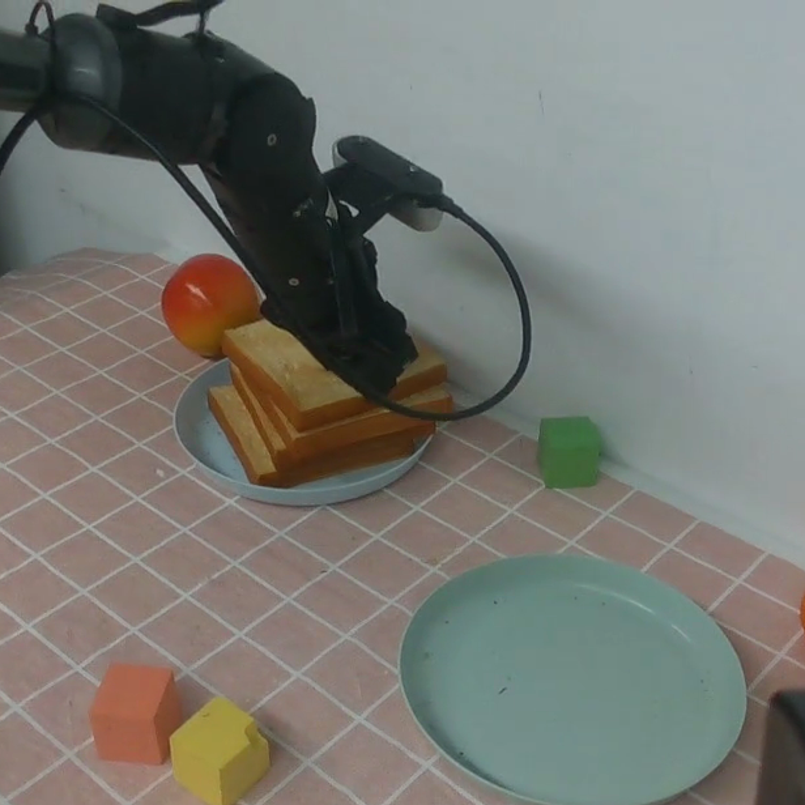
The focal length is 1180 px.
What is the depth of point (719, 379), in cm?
73.8
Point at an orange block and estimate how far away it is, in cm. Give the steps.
Position in the image: (135, 703)
Opposite edges: (133, 762), (141, 665)
Span in the image = √((141 − 133)² + (762 − 665)²) = 97 px
Real span ≈ 5.1 cm
Distance = focal length × real span ÷ span in the image = 1180 × 5.1 ÷ 97 = 62.0 cm
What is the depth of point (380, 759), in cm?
62.7
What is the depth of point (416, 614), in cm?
68.7
